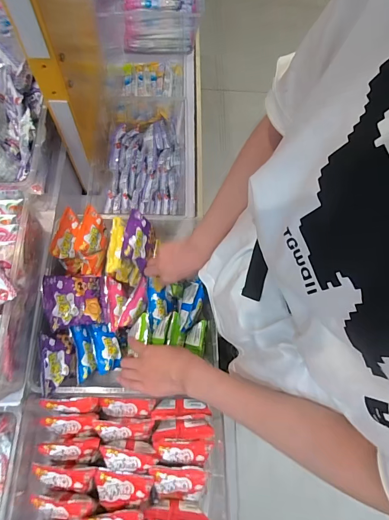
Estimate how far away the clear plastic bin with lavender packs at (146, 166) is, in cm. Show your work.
Edge pixels: (181, 102), (180, 214)
Actual span ≈ 28.3 cm
Span in pixels = sqrt((181 - 180)^2 + (214 - 102)^2) = 112 px
Focal length ≈ 320 px
Depth = focal length * actual span / span in pixels = 320 * 28.3 / 112 = 80.9 cm
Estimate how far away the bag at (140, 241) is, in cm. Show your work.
Edge pixels: (133, 210), (142, 274)
Actual span ≈ 12.0 cm
Span in pixels = sqrt((142 - 133)^2 + (274 - 210)^2) = 65 px
Depth = focal length * actual span / span in pixels = 320 * 12.0 / 65 = 59.1 cm
